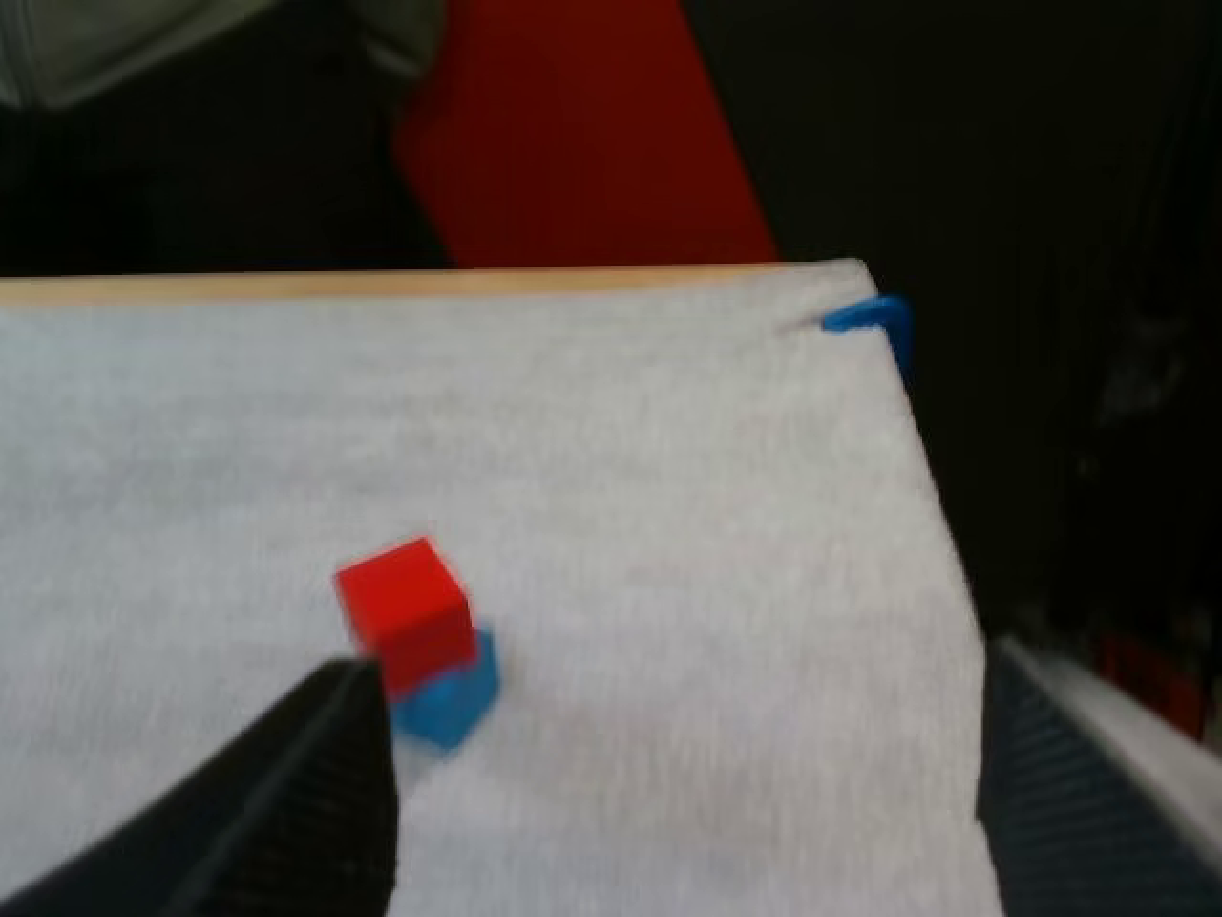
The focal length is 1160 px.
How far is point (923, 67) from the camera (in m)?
0.923
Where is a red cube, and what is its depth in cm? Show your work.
Pixel: (409, 612)
Edge pixels: (381, 555), (439, 674)
Size in pixels = sqrt((439 - 381)^2 + (674 - 555)^2) = 132 px
Actual size ≈ 5.0 cm
Distance from the camera = focal length * actual size / size in pixels = 1160 * 5.0 / 132 = 43.9 cm
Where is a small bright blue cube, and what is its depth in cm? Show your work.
Pixel: (451, 702)
Edge pixels: (412, 736), (496, 662)
Size in pixels = sqrt((496 - 412)^2 + (736 - 662)^2) = 112 px
Actual size ≈ 4.4 cm
Distance from the camera = focal length * actual size / size in pixels = 1160 * 4.4 / 112 = 45.6 cm
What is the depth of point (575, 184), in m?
1.030
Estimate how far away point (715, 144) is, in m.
0.995
